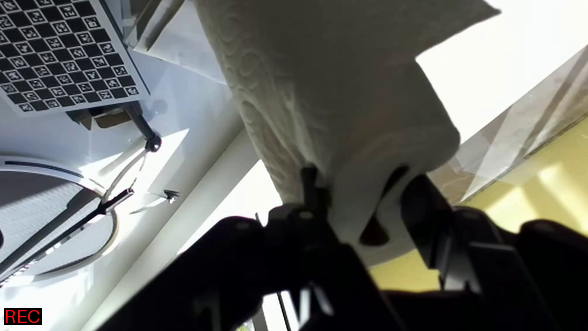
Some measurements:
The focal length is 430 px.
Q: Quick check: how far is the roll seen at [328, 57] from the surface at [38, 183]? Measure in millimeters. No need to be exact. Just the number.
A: 798
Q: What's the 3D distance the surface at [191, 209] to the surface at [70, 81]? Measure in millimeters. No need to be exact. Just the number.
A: 463
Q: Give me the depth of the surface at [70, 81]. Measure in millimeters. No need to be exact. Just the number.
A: 581
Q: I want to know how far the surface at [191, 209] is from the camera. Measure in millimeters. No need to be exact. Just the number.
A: 984
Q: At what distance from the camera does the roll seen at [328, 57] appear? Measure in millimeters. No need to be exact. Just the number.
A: 163
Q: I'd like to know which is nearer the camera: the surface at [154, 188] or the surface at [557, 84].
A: surface at [154, 188]
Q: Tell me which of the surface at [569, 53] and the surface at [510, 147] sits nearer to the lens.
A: surface at [569, 53]
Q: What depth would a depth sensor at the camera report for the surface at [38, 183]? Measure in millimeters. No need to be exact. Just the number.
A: 788
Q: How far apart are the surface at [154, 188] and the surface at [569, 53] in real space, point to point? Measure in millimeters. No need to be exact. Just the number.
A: 2568
